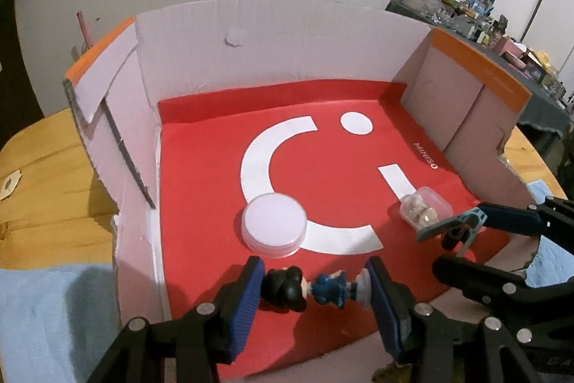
Of the open cardboard box and the dark cluttered table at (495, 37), the shallower in depth is the open cardboard box.
The round white lid lies at roughly 5 inches from the camera.
The real-world distance between the round white lid at (274, 224) and the dark cluttered table is approximately 57 inches.
